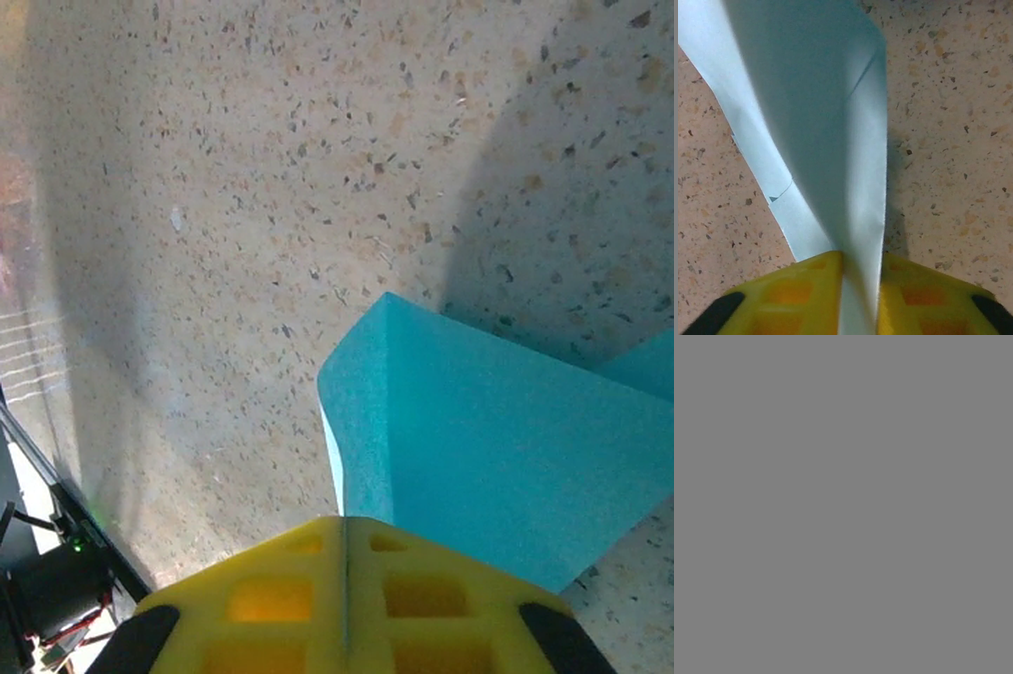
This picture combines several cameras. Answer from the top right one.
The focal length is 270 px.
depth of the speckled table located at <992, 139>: 9 centimeters.
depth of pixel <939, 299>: 7 centimeters.
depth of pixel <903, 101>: 10 centimeters.
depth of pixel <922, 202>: 10 centimeters.
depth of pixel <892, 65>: 10 centimeters.
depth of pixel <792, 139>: 12 centimeters.
